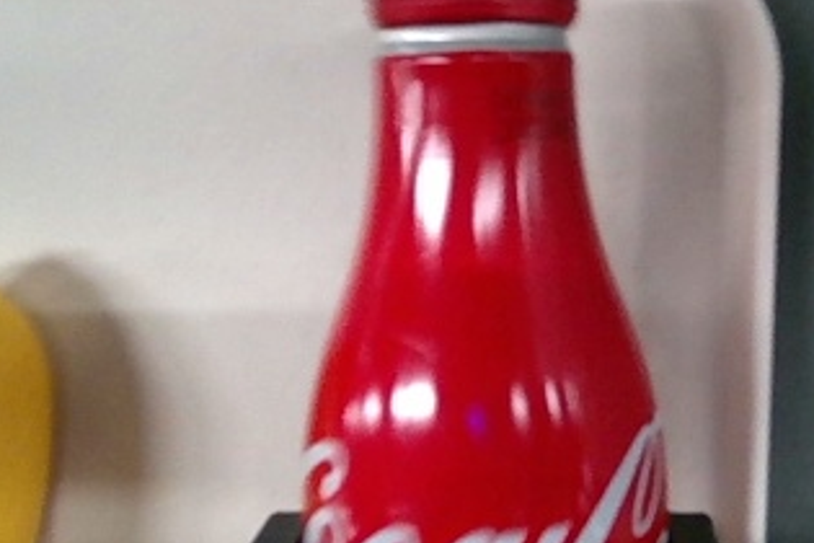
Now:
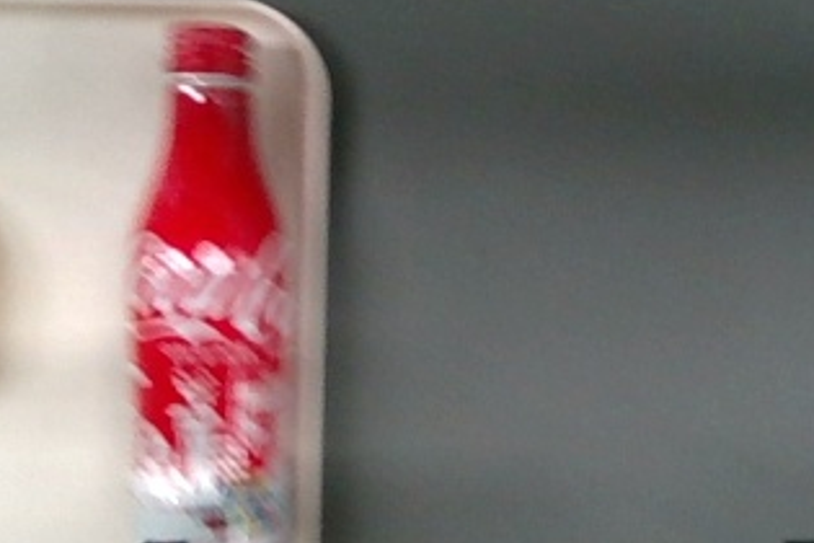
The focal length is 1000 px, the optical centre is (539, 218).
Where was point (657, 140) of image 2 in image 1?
out of view
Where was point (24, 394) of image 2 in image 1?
out of view
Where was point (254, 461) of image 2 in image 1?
out of view
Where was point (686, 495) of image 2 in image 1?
out of view
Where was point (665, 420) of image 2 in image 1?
out of view
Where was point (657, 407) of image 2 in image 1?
out of view
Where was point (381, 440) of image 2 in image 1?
out of view
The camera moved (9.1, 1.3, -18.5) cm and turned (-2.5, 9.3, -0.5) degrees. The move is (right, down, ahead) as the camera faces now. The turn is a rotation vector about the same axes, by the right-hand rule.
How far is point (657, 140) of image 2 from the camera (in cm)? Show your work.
Match in image 1: out of view, so can't triangulate
Estimated depth ≈ 37.1 cm
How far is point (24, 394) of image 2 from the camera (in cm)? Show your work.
Match in image 1: out of view, so can't triangulate
Estimated depth ≈ 37.3 cm
